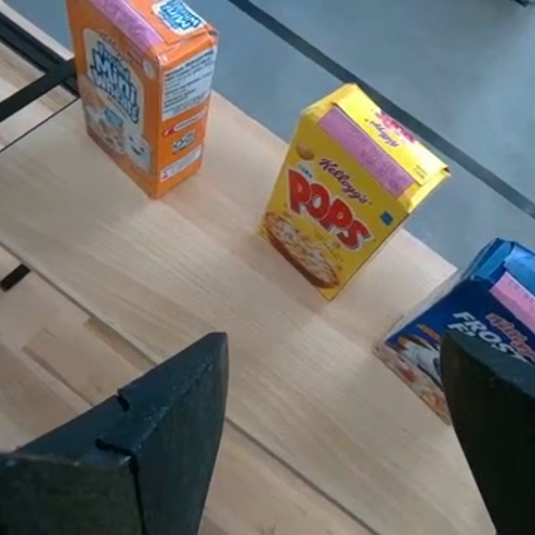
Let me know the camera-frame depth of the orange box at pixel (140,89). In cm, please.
25.4 cm
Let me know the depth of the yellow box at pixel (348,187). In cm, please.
25.1 cm
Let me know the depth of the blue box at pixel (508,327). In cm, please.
22.6 cm
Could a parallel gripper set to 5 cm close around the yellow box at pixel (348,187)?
no
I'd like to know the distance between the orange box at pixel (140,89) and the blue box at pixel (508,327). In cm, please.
22.1 cm
